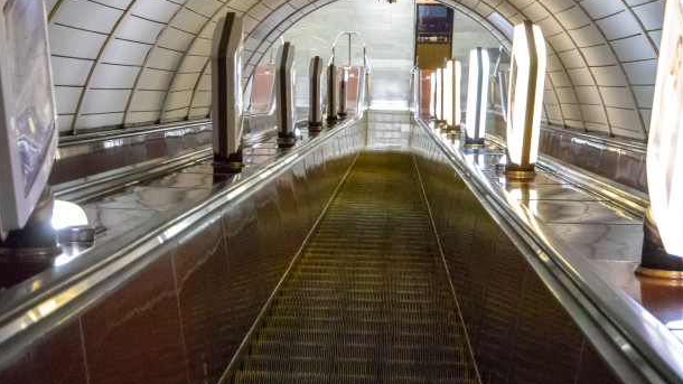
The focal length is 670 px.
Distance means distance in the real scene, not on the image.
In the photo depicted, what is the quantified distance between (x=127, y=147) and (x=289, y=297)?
8.47 m

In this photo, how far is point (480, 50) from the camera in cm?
1095

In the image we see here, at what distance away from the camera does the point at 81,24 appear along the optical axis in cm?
1420

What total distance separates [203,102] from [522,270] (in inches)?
951

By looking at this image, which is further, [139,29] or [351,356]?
[139,29]

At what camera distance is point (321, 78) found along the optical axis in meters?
17.0

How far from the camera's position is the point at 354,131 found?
1843cm

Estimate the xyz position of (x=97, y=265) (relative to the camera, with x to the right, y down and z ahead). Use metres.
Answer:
(-0.93, 0.28, 2.55)

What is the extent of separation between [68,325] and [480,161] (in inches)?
232

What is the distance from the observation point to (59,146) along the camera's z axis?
34.0 ft

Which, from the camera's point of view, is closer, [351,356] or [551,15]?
[351,356]

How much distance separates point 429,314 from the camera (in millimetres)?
5475

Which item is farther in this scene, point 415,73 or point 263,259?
point 415,73

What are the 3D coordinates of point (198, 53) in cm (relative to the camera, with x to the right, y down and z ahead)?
(-466, -454, 2159)

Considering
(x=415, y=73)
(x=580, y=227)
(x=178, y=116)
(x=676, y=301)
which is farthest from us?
(x=415, y=73)

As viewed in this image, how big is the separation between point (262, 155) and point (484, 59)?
5176 mm

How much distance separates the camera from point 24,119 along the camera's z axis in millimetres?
2445

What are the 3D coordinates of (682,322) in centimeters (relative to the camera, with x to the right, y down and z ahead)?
(108, 41, 213)

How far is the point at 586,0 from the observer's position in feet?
53.8

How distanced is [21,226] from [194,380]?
1.22 metres

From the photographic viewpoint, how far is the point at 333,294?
5.91 m

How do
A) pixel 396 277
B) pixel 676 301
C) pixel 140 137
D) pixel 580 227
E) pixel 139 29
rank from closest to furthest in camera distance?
1. pixel 676 301
2. pixel 580 227
3. pixel 396 277
4. pixel 140 137
5. pixel 139 29

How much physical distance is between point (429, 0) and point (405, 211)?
91.3 feet
